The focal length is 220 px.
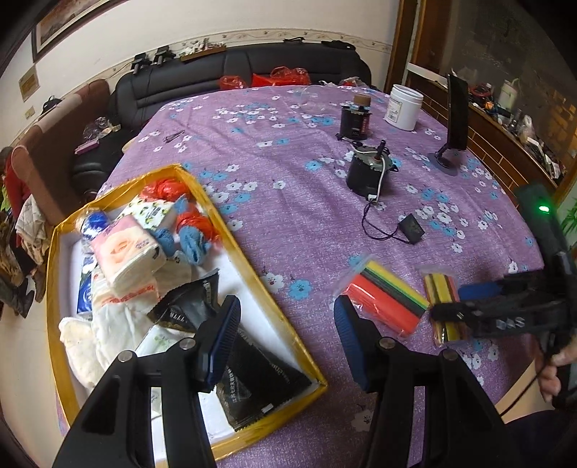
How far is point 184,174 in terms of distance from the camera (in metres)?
0.256

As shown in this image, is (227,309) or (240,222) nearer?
(227,309)

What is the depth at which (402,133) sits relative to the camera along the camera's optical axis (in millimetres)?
443

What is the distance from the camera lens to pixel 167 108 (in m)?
0.510

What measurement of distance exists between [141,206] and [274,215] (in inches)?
6.79

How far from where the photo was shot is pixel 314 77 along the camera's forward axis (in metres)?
1.196

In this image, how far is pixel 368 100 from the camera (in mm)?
339

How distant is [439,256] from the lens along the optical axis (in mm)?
243

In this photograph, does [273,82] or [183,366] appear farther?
[273,82]

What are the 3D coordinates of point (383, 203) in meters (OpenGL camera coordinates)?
(0.137, 0.055, -0.293)

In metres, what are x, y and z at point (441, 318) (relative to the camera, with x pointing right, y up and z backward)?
(0.133, -0.066, -0.149)

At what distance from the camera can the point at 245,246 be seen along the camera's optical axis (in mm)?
243

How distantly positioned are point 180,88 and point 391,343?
1.592 meters

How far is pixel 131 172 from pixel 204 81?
1200mm

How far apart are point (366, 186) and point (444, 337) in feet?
0.700

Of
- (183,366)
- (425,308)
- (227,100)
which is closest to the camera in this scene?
(183,366)

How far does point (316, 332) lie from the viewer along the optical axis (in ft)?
0.621
